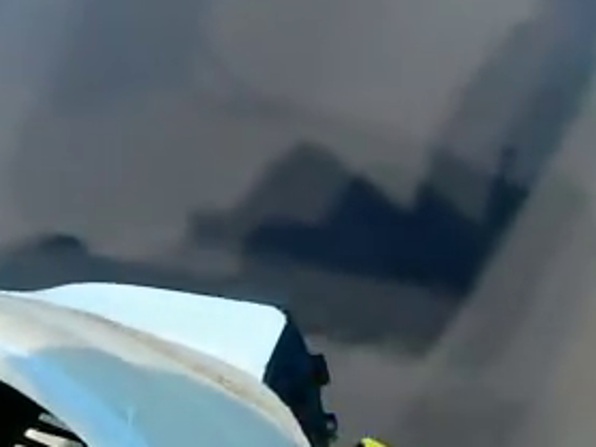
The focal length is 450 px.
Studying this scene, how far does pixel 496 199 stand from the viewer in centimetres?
35.8

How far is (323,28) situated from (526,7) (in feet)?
0.711

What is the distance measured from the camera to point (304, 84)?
0.357 metres

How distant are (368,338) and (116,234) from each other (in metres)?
0.214

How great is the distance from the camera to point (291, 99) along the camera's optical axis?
0.355m

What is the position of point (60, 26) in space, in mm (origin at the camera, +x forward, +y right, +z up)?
(351, -220, 187)

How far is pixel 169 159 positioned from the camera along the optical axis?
34.4 centimetres

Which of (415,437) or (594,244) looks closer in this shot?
(415,437)

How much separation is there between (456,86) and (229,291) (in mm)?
257

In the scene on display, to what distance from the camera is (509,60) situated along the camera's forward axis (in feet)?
1.226

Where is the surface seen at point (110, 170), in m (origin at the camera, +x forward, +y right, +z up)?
(0.341, -0.151, 0.045)

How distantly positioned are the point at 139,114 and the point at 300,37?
147 millimetres

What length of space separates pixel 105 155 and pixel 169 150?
0.180 feet

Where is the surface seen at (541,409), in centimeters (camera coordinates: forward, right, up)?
(34.2, 22.1, -16.5)

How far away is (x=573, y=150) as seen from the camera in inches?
14.56

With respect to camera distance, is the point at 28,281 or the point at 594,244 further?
the point at 594,244

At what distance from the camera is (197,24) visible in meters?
0.357

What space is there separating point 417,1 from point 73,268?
0.378 metres

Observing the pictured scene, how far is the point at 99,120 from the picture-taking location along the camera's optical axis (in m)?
0.344

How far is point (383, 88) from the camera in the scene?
0.361 m
